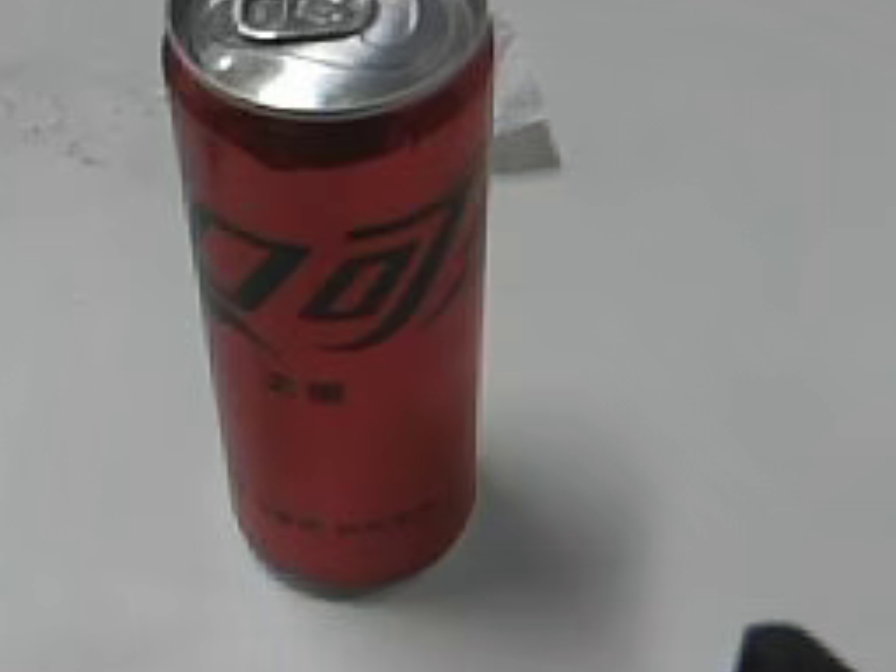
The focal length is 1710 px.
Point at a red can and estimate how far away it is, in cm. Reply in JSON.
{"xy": [327, 26], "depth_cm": 28.1}
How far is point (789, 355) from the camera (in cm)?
42.1
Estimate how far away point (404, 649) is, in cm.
37.3
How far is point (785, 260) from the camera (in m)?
0.44
